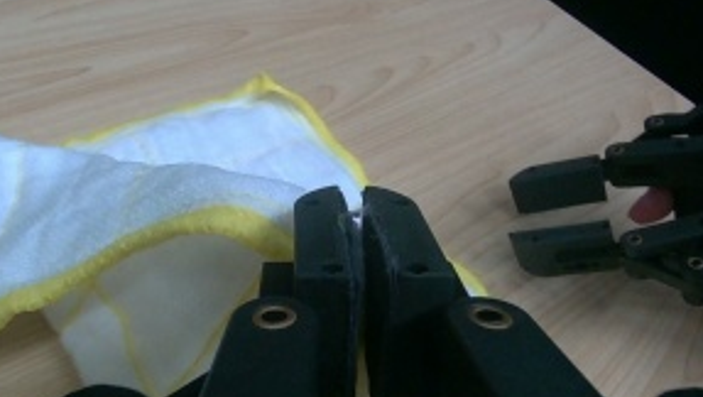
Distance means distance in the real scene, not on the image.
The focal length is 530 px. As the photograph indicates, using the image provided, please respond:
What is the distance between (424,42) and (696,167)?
0.19m

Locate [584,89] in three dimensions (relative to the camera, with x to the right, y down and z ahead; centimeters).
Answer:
(16.4, -7.7, 39.7)

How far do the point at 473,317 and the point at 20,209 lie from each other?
0.16 metres

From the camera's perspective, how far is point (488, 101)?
0.35 metres

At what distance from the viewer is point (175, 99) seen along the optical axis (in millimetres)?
264

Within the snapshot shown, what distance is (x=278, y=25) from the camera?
0.33m

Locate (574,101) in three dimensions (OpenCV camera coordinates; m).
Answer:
(0.151, -0.066, 0.381)

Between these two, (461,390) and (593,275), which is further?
(593,275)

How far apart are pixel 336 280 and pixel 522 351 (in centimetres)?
2.7

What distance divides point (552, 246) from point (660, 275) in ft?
0.13

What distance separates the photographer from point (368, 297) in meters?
0.09

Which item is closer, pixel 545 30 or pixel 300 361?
pixel 300 361

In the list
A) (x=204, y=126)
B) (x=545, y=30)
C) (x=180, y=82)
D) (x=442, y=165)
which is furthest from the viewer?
(x=545, y=30)

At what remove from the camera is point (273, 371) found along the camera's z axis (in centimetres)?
6.1

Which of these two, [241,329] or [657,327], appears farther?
[657,327]

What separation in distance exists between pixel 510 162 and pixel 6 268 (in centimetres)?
25.7

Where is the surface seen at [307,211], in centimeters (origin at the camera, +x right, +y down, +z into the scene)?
(-0.9, 0.3, 10.0)

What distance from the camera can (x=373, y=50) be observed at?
0.35 m

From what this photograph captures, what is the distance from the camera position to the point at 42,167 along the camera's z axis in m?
0.18

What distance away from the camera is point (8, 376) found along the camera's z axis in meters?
0.16

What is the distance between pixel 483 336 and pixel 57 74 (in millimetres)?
255

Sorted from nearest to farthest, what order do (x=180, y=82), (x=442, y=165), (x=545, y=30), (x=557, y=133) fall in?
(x=180, y=82)
(x=442, y=165)
(x=557, y=133)
(x=545, y=30)

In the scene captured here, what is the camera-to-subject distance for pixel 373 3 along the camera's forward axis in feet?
1.27
